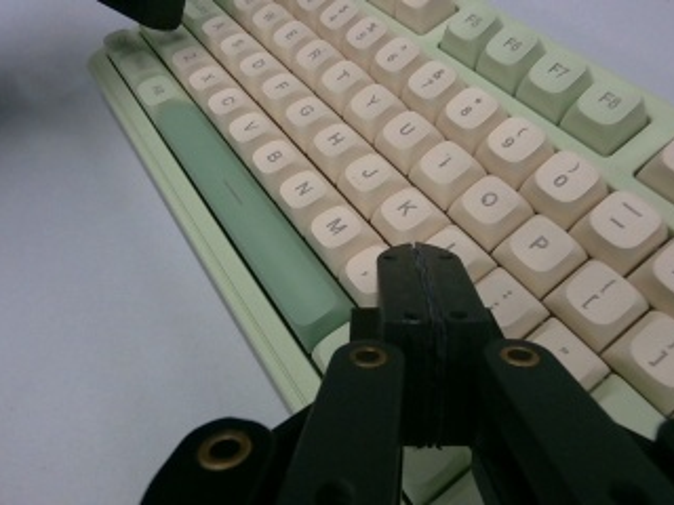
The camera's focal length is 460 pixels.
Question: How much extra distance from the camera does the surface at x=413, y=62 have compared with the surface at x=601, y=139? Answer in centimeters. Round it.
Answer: 3 cm

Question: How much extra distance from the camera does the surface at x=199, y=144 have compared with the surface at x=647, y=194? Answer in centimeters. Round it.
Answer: 5 cm

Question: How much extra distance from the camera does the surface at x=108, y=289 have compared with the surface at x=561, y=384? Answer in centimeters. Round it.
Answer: 12 cm

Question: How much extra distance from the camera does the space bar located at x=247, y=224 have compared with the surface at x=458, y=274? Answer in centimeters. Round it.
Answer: 6 cm

